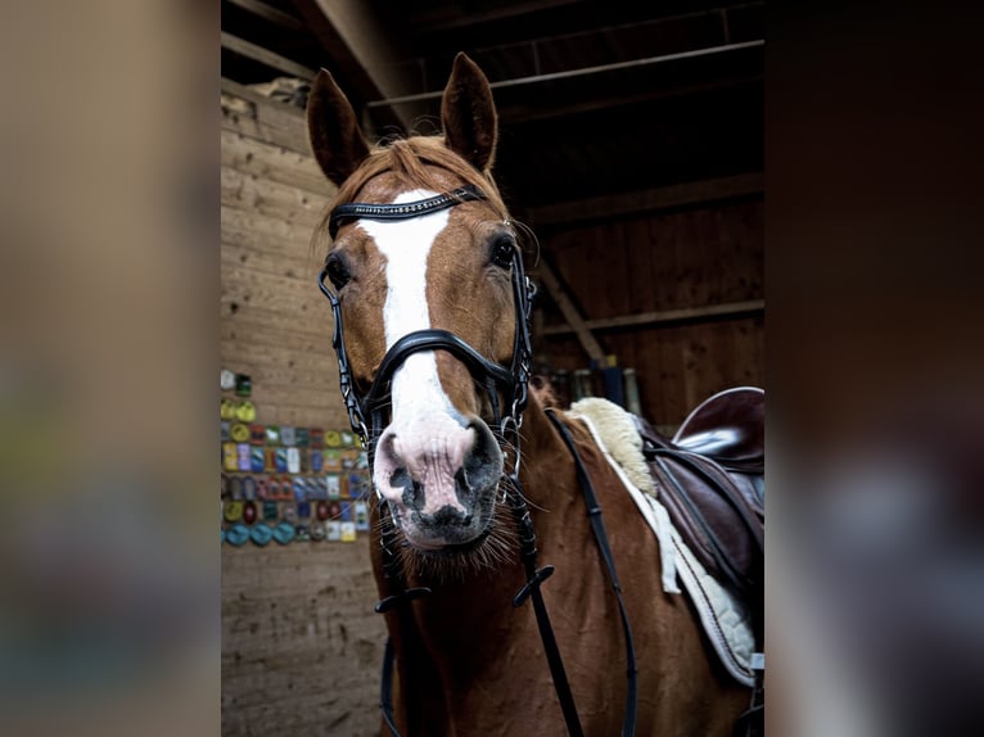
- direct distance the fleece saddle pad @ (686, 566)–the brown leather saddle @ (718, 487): 0.30 m
